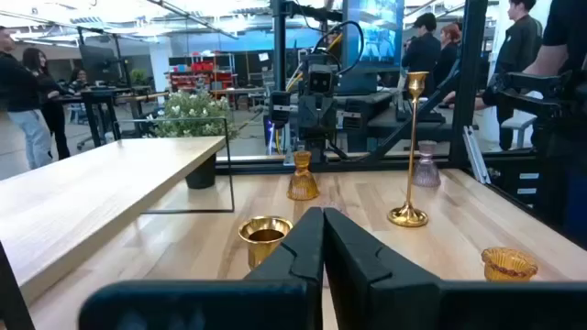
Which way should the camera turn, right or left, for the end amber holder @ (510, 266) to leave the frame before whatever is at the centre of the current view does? left
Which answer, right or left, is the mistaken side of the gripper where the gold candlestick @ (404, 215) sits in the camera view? left
